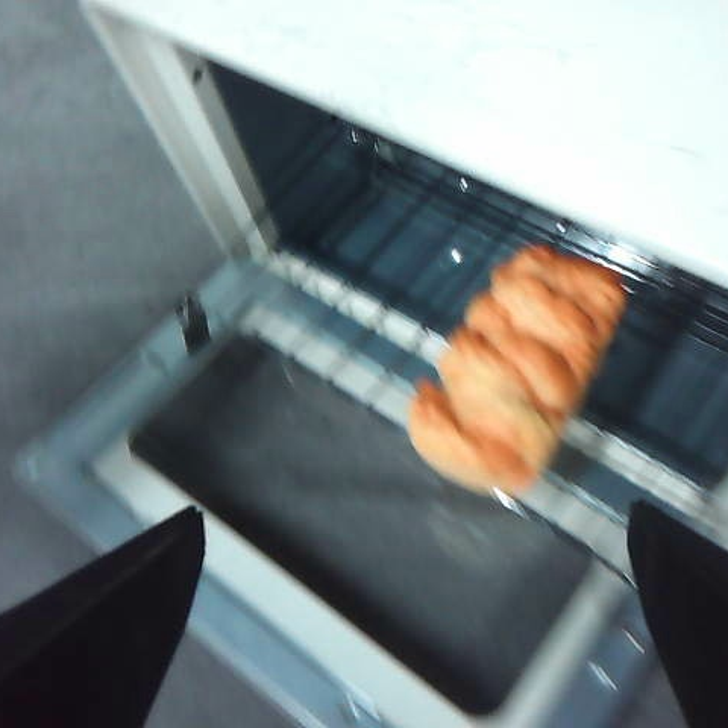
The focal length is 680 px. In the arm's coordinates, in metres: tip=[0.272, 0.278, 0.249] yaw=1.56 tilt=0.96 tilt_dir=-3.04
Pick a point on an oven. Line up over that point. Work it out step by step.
Oven: at (381, 595)
Spot straight below the gripper: (486, 696)
Offset right in the image ≈ -0.048 m
Offset up in the image ≈ 0.043 m
Image right, in the arm's axes = (cos(yaw), sin(yaw)) = (cos(1.56), sin(1.56)) = (0.011, 1.000)
Image up, in the arm's axes = (-sin(yaw), cos(yaw)) = (-1.000, 0.011)
Move = offset right * image right + offset up * image up = -0.048 * (0.011, 1.000) + 0.043 * (-1.000, 0.011) = (-0.044, -0.048) m
Goal = tip + move = (0.272, 0.278) + (-0.044, -0.048) = (0.228, 0.230) m
Length of the move = sqrt((-0.044)^2 + (-0.048)^2) = 0.065 m
Lined up before the move (within 0.02 m)? 0.065 >= 0.02, so no
